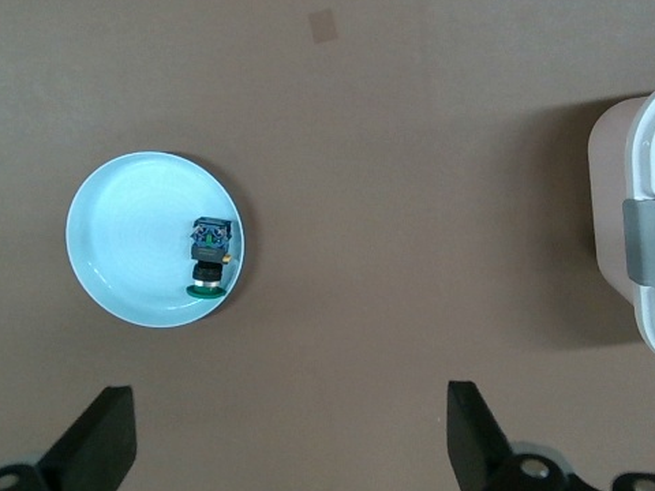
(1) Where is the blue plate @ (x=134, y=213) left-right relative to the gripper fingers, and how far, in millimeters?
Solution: It's 192 mm left.
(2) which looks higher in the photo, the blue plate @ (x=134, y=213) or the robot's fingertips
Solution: The blue plate @ (x=134, y=213) is higher in the photo.
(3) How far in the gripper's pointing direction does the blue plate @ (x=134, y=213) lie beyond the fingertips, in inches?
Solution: 15.2 in from the fingertips.
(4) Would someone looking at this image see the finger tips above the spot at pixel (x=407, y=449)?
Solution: Yes.
